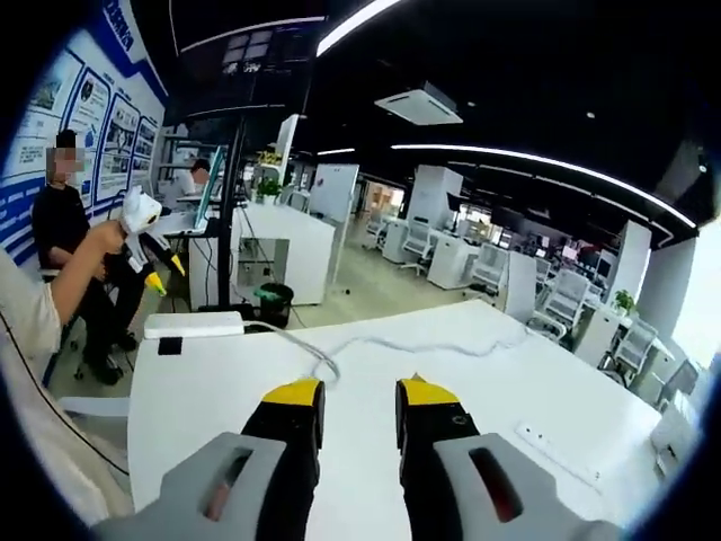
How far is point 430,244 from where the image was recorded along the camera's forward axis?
3.635m

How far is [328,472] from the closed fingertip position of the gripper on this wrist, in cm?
21.0

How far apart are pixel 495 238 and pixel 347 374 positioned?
4.214m

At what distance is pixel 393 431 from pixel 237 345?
12.45 inches

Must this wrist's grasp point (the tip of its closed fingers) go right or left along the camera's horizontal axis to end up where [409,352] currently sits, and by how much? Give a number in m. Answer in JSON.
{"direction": "right", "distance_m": 0.101}

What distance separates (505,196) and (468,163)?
111.9 cm

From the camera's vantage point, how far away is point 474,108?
240.1 centimetres

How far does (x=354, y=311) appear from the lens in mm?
2236

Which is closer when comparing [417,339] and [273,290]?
[417,339]

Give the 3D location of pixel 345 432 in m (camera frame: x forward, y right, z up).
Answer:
(0.280, -0.020, -0.222)

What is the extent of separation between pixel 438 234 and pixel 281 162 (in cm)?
255.1

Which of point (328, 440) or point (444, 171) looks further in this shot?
point (444, 171)

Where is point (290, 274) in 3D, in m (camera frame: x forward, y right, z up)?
(1.931, -0.583, -0.003)

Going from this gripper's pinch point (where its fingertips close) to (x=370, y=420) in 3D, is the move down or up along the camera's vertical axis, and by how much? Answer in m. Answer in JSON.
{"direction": "down", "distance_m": 0.166}

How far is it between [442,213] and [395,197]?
105.1 centimetres

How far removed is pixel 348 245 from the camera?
16.013ft

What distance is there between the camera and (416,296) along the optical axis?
2.930 metres

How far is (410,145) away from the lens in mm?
4236

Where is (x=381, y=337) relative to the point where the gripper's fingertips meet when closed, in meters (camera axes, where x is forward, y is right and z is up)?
(0.416, 0.039, -0.094)

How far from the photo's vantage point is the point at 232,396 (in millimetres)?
283

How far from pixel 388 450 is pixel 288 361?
23.3cm

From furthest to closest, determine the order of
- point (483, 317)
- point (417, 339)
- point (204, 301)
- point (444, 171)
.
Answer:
point (444, 171) > point (204, 301) > point (483, 317) > point (417, 339)

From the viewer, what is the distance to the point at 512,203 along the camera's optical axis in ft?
14.260

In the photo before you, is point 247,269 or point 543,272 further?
point 543,272

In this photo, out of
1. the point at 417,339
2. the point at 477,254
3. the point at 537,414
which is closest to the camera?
the point at 537,414

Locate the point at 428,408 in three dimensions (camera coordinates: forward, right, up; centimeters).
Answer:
(8.0, 2.7, -5.3)

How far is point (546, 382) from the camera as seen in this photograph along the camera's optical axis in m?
0.436
